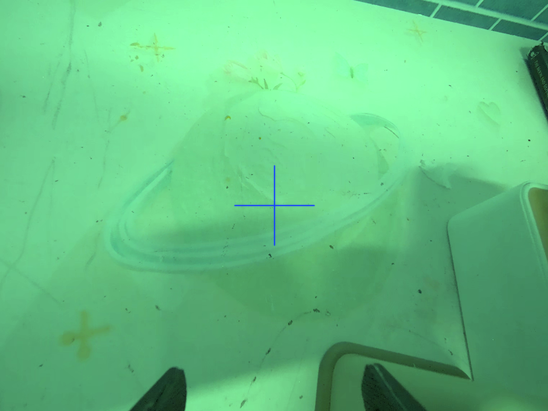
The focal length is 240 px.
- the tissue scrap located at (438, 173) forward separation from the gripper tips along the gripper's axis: 18.3 centimeters
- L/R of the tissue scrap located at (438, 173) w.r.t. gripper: right
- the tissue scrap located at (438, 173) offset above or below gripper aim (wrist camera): 2.6 centimeters up
